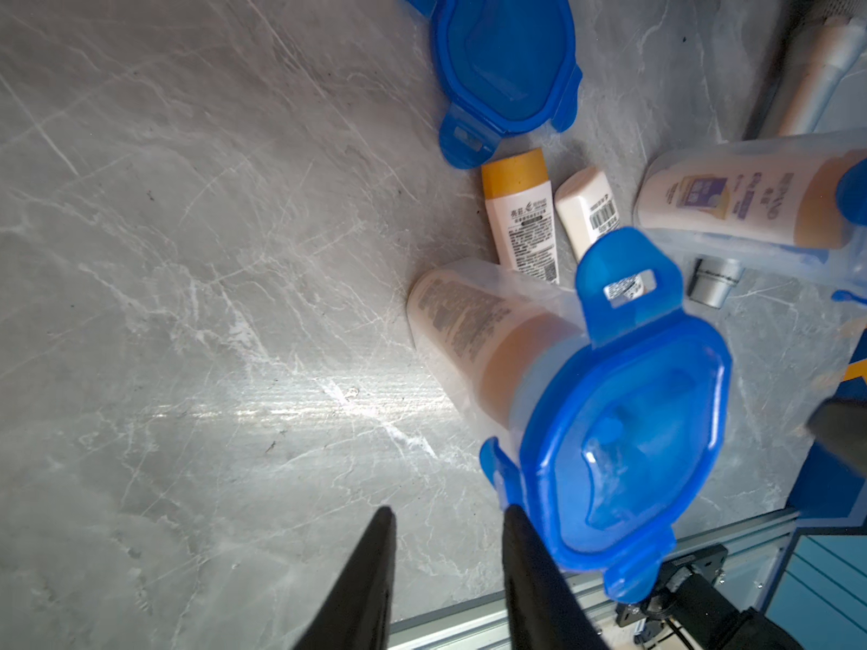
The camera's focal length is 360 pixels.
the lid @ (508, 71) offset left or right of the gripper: right: 3.2 centimeters
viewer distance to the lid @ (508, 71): 20.2 centimeters
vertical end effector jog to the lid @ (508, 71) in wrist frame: up: 11.2 centimeters
